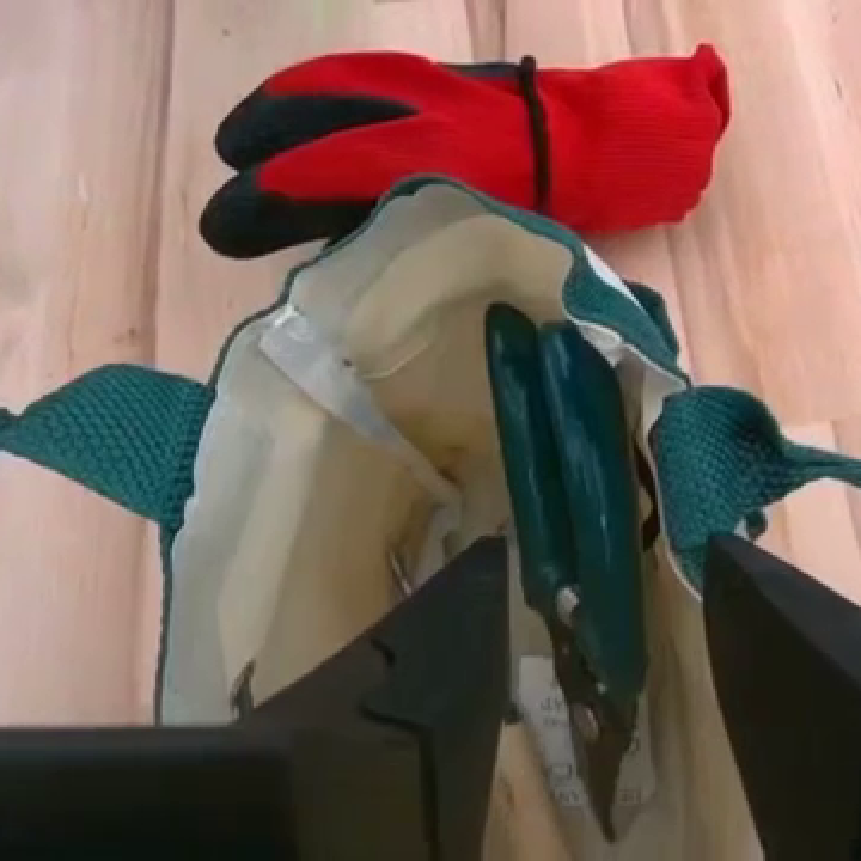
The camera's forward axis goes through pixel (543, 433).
Q: Find the displacement vector from the gripper fingertips to the red glove, in centimeters, with components along the camera axes, x right, y up, z backward.
A: (0.5, 12.1, -16.2)
